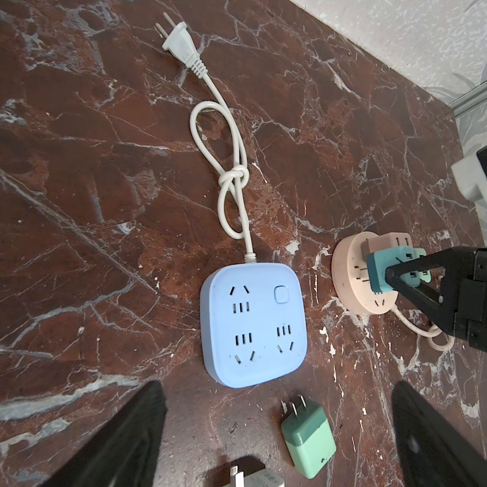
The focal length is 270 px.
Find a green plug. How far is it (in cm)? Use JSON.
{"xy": [307, 438], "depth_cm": 25.2}
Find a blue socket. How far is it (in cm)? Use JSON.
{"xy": [252, 325], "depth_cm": 24.3}
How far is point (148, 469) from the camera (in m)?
0.083
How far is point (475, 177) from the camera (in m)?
0.219
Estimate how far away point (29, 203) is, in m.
0.200
